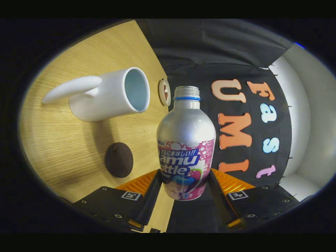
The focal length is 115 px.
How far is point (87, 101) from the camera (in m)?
0.099
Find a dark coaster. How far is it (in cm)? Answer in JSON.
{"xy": [119, 159], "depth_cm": 22.1}
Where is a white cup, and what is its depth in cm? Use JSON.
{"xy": [109, 94], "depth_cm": 10.2}
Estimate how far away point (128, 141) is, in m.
0.274
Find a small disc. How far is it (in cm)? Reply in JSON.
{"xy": [165, 92], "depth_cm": 62.2}
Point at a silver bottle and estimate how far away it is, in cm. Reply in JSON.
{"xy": [186, 139], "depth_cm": 10.1}
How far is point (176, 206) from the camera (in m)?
0.860
